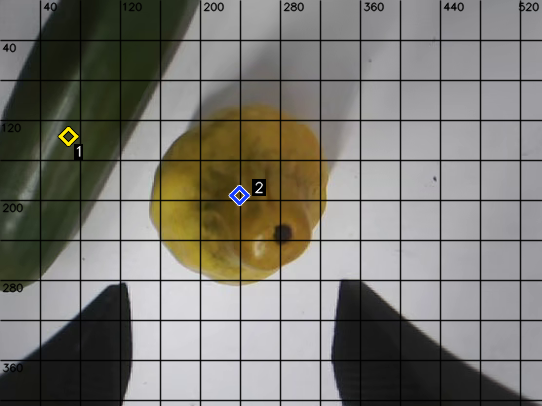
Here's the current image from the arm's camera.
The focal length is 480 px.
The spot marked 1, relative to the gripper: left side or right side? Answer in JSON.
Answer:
{"value": "left"}
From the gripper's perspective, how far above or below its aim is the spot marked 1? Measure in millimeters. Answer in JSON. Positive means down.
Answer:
{"down_mm": -21}
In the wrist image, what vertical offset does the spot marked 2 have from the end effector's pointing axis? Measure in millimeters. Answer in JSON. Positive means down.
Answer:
{"down_mm": -14}
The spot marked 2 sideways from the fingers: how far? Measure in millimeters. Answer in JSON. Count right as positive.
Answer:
{"right_mm": 3}
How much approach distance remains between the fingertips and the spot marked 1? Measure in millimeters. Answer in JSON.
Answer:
{"value_mm": 96}
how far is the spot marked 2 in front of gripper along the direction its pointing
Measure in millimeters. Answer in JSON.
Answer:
{"value_mm": 47}
